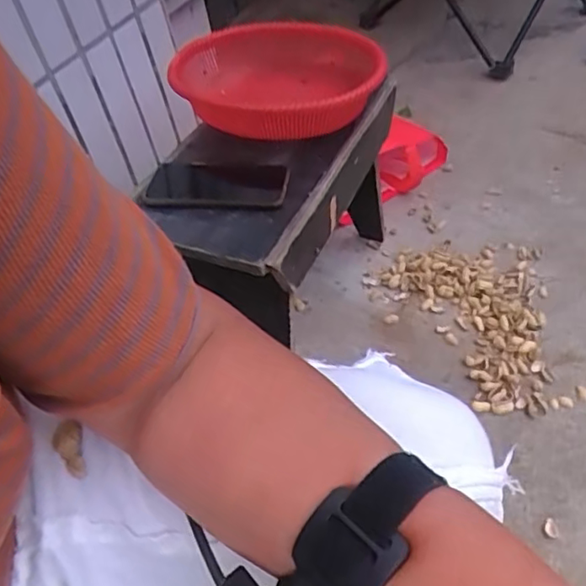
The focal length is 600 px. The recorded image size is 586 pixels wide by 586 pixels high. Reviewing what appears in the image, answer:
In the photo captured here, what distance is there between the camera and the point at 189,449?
25.7cm

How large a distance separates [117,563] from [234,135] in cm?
62.2

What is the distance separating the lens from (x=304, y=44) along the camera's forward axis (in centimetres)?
93.3

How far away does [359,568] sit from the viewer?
20.7cm

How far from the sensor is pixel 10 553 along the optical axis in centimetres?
32.5

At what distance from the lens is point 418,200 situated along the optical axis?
1.22 meters

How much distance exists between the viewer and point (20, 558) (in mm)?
323

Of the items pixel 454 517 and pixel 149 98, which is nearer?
pixel 454 517

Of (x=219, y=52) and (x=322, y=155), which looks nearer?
(x=322, y=155)

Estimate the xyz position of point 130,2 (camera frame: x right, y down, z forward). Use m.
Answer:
(-0.279, -0.500, 1.031)

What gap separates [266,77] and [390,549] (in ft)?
2.84

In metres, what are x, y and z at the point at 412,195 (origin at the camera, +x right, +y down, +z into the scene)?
(0.246, -0.201, 1.239)

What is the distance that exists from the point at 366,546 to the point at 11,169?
183 mm

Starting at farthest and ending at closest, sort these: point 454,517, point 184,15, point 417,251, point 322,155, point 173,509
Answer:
point 184,15 → point 417,251 → point 322,155 → point 173,509 → point 454,517

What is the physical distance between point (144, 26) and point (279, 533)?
3.471 feet

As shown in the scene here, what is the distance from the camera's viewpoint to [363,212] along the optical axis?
3.642 ft

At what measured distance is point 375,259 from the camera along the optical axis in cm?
111.1

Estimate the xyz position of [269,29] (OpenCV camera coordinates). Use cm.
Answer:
(-3.8, -42.9, 97.5)

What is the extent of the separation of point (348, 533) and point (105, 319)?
0.412 feet

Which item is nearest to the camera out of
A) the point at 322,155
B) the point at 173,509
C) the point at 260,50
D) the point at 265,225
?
the point at 173,509

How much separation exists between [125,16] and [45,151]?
926 mm

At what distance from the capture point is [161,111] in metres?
1.13

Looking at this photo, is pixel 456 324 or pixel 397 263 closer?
pixel 456 324
